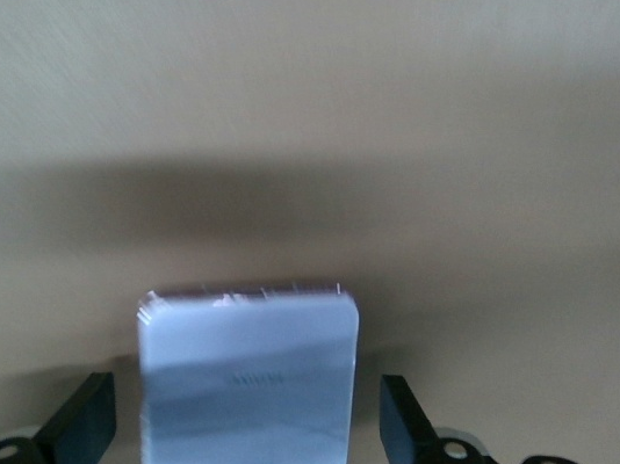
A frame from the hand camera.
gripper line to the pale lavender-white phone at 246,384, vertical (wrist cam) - up: 0.6 cm
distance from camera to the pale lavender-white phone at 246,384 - 15.2 cm
